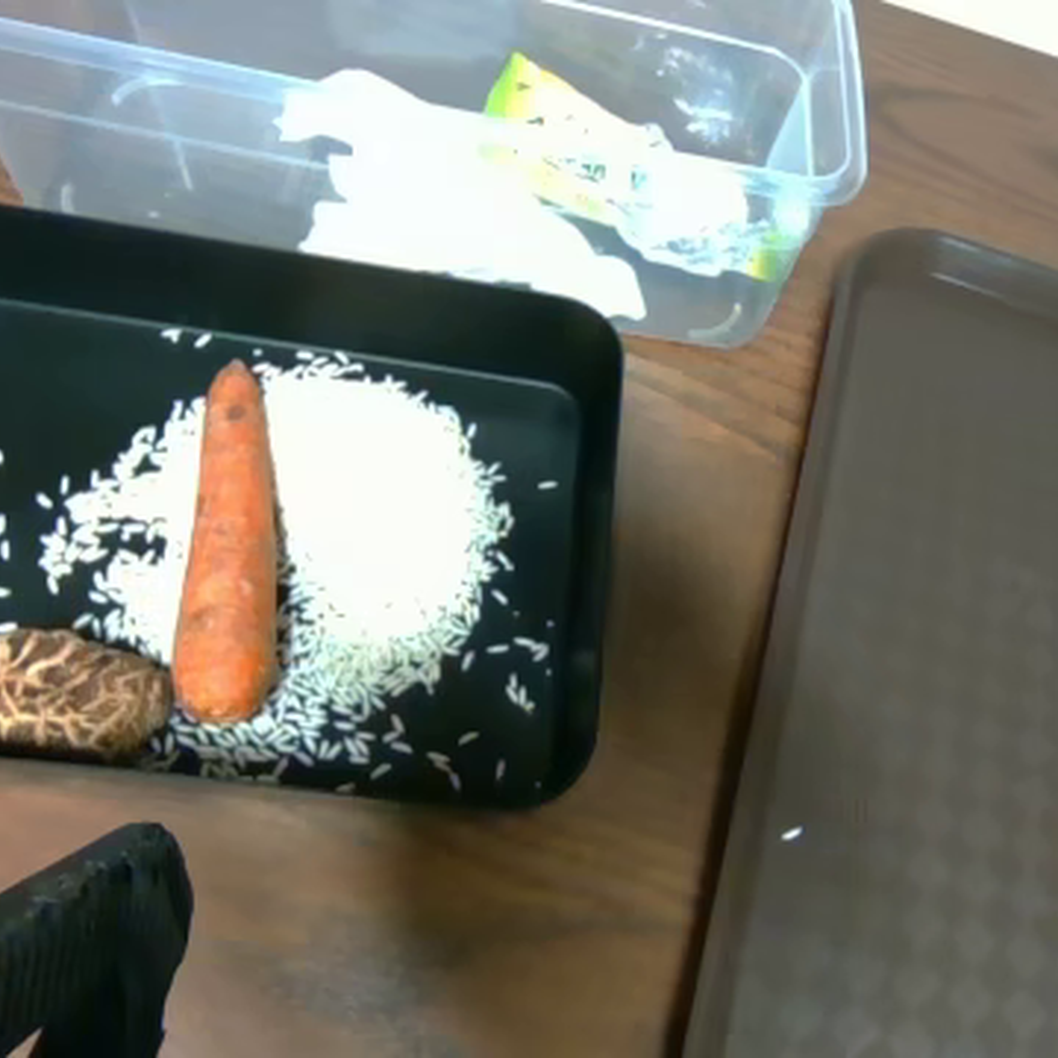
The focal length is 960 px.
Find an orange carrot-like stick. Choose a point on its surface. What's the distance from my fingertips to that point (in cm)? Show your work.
Where the fingertips would meet: pixel (632, 868), depth ≈ 9.5 cm
Orange carrot-like stick: pixel (227, 606), depth ≈ 28.1 cm
Ahead = object depth - fingertip depth = 28.1 - 9.5 = 18.6 cm
Right of the fingertips ≈ -12.1 cm
Down from the fingertips ≈ -1.1 cm
Straight-line distance = √(ahead² + right² + down²) = √(18.6² + (-12.1)² + (-1.1)²) = 22.2 cm
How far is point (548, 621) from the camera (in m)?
0.328
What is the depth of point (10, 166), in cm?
33.9
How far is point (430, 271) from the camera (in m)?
0.377
